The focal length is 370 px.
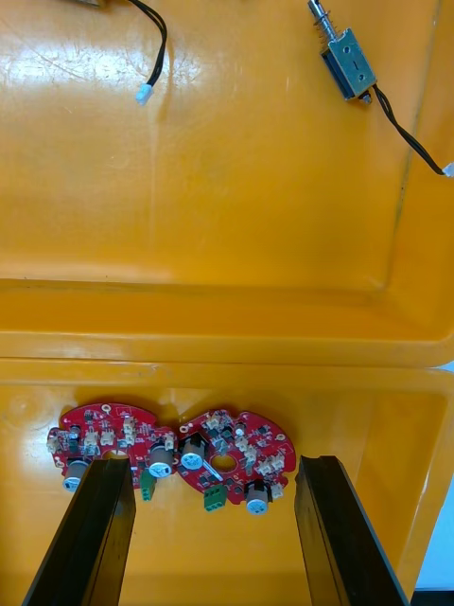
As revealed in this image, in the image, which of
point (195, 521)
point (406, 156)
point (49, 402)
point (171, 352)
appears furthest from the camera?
point (195, 521)

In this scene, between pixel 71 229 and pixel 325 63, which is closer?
pixel 325 63

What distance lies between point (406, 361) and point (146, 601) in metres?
0.325

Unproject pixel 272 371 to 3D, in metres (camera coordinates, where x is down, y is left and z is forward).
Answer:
(0.039, -0.028, 0.189)

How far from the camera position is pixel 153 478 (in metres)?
0.276

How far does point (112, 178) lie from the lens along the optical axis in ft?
0.712

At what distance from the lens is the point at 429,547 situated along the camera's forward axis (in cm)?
32.7

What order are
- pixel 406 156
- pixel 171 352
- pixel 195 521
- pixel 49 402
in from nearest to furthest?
pixel 171 352 → pixel 406 156 → pixel 49 402 → pixel 195 521

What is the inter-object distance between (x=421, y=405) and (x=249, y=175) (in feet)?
0.561

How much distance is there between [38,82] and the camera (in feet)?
0.653

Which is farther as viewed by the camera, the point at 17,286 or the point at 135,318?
the point at 17,286

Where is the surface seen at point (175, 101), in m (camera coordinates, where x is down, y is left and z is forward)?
(-0.106, 0.024, 0.205)

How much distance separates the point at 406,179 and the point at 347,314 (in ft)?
0.299

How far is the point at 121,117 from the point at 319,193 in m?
0.122

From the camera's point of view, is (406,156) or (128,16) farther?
(406,156)

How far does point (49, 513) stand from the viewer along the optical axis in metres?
0.296

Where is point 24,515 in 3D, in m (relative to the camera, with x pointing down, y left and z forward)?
(0.178, 0.156, 0.295)

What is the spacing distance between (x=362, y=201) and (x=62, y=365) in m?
0.194

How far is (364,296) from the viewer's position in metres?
0.240

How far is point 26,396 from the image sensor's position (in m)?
0.259

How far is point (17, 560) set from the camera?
30.9 centimetres

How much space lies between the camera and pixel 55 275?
23.4 centimetres

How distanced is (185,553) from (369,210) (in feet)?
1.028
